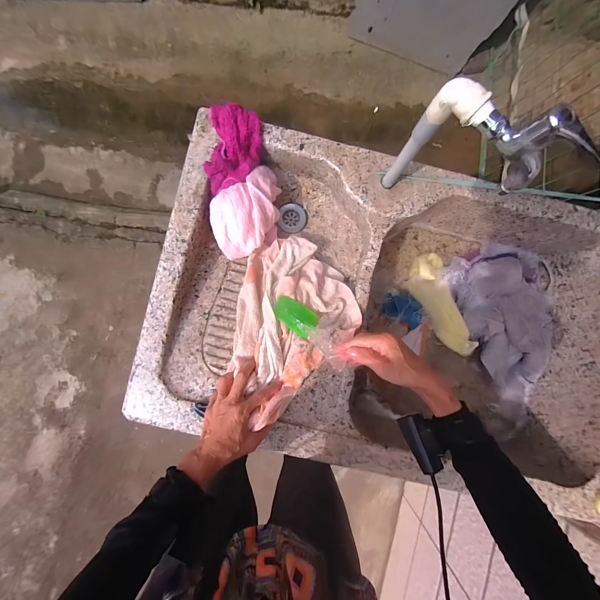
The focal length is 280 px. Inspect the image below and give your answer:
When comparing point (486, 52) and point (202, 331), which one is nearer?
point (202, 331)

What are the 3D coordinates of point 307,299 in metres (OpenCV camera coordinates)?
(0.014, -0.001, 0.506)

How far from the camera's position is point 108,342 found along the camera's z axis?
1.08m

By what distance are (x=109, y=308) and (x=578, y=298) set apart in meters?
1.43

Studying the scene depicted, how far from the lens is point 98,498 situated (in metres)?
1.01

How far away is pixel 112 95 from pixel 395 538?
2.21 meters

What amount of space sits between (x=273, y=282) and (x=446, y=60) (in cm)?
149.7

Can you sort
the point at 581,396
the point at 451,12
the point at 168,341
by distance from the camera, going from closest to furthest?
the point at 168,341 → the point at 581,396 → the point at 451,12

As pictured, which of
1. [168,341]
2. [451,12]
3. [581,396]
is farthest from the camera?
[451,12]

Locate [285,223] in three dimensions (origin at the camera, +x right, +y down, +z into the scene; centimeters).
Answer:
(-3.1, -15.9, 57.7)

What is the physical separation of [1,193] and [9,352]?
634mm

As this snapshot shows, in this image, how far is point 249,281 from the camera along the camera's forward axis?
19.15 inches

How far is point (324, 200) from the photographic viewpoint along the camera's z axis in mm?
561

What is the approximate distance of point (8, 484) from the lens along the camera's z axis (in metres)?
1.03

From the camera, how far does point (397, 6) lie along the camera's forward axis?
3.668 ft

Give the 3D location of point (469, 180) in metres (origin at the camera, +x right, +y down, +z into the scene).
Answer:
(0.301, -0.212, 0.490)

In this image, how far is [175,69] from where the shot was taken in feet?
4.07

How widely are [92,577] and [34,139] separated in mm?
1656

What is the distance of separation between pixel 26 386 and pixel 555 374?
1.68m

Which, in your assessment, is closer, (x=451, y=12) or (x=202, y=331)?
(x=202, y=331)

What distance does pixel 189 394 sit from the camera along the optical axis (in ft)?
1.51

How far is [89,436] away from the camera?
1049 millimetres

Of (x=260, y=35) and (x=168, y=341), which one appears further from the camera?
(x=260, y=35)
